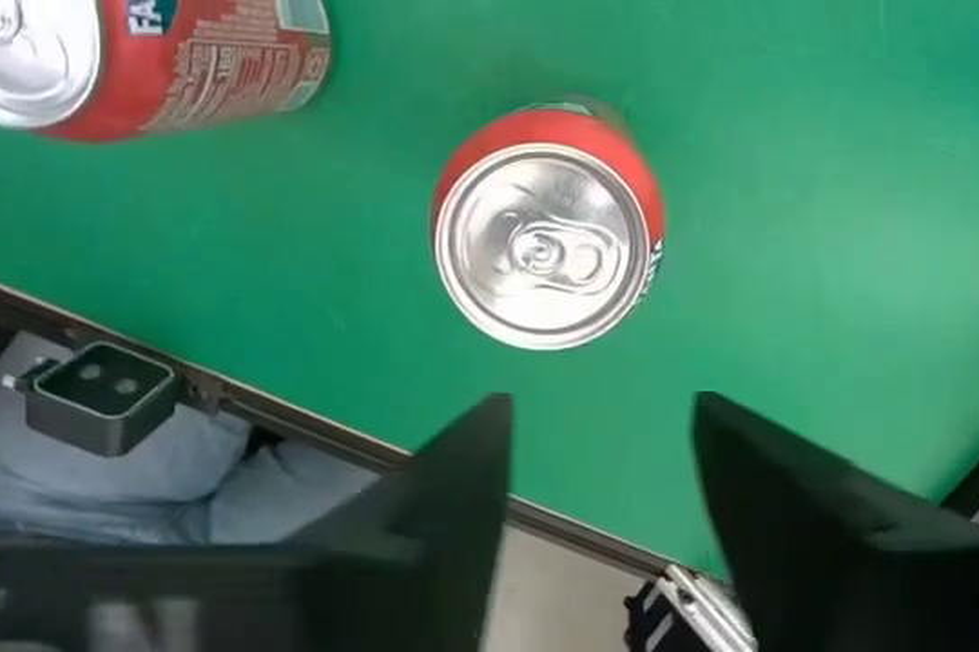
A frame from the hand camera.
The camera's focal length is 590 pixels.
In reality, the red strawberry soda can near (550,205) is 6 cm wide.
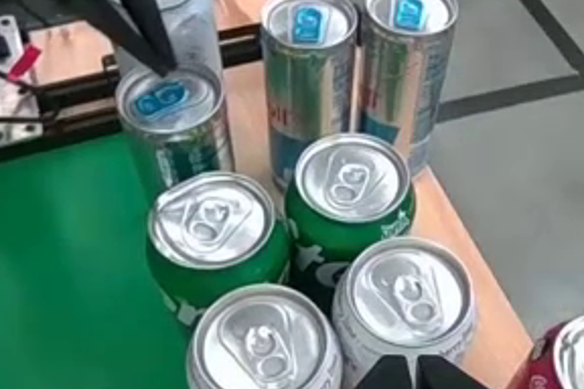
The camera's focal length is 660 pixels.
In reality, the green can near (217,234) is 6 cm wide.
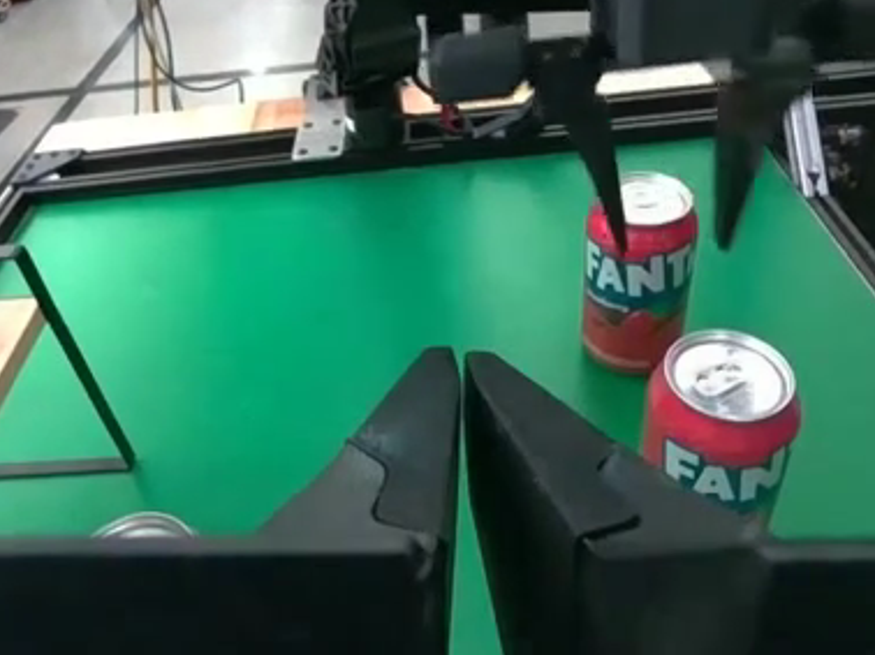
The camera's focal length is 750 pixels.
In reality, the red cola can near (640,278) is 6 cm wide.
